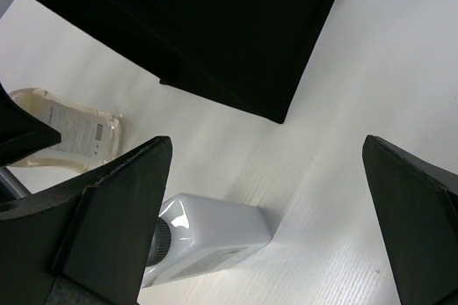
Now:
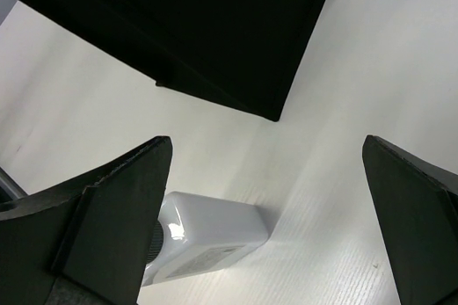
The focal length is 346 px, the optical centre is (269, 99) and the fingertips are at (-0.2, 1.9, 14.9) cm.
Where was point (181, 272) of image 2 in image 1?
[185, 273]
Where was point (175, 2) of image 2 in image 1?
[187, 2]
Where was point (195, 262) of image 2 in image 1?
[200, 263]
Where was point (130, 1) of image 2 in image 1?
[143, 1]
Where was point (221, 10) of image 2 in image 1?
[231, 12]
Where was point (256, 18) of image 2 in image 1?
[265, 19]
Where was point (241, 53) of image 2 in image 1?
[249, 54]
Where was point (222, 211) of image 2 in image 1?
[228, 213]
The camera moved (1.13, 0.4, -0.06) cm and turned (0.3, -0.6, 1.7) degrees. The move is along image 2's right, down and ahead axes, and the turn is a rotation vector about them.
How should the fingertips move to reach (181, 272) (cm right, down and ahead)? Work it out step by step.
Same point in image 1: (185, 273)
Lens distortion: small
Corrected for the turn = (185, 273) rotated by (-0.3, 0.6, -1.7) degrees = (194, 277)
Shift in x = 194 - 181 = 13 px
Pixels from centre = 194 - 269 = -75 px
Depth = (focal length × move right - pixels from centre × move ahead) / shift = (346 × 1.13 - (-75) × (-0.06)) / 13 = (390.98 - 4.5) / 13 = 386.48 / 13 = 29.7 cm
Right of the camera ≈ -7.7 cm
Down from the camera ≈ 15.0 cm
Offset = (right, down, depth) - fingertips = (-7.7, 15.0, 29.7) - (-0.2, 1.9, 14.9) = (-7.5, 13.1, 14.8) cm
Between the fingers? no
